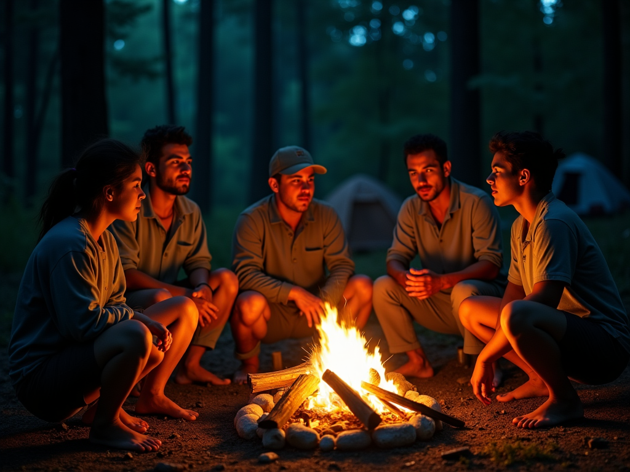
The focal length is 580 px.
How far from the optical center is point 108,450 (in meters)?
3.09

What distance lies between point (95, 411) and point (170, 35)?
59.3 ft

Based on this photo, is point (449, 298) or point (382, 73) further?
point (382, 73)

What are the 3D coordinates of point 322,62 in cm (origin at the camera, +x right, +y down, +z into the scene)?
(31, -771, 2598)

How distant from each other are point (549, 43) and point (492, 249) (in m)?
17.6

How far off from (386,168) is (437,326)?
1858 cm

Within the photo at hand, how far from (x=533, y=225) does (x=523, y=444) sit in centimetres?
124

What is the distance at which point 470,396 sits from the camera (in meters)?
4.00

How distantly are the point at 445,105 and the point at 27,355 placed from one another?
2132 cm

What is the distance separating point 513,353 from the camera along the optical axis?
3.82 metres

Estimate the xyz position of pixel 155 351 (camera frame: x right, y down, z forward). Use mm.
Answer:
(-905, 657, 3309)

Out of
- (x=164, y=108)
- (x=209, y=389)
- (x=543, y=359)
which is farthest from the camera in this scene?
(x=164, y=108)

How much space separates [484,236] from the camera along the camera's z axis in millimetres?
4496

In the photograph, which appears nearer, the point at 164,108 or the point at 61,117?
the point at 61,117

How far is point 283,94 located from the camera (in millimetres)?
37625

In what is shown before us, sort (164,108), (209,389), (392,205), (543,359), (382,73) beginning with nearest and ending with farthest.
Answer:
(543,359), (209,389), (392,205), (382,73), (164,108)

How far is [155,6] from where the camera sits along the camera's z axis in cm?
4644

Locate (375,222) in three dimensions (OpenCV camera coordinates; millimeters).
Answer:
(1229, -268, 11836)

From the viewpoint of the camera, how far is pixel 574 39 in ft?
62.8

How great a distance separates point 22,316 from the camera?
3094 millimetres

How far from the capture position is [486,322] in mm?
3877

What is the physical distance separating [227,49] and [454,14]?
106 ft

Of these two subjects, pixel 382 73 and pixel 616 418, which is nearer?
pixel 616 418
